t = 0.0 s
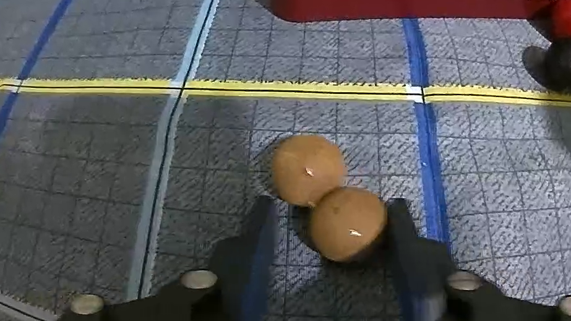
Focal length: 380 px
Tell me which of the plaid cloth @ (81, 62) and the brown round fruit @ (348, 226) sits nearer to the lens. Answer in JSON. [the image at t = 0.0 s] {"estimate": "brown round fruit"}
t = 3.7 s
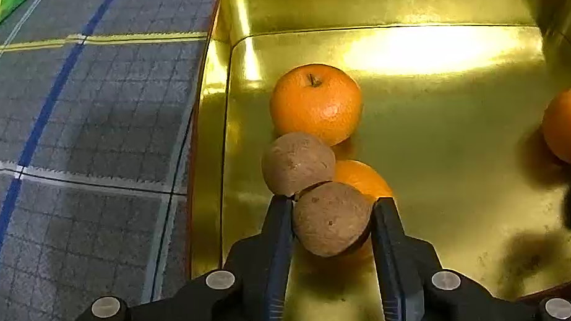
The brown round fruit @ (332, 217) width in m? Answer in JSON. {"estimate_m": 0.022}
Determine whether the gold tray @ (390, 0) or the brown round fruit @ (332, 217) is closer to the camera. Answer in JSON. {"estimate": "brown round fruit"}
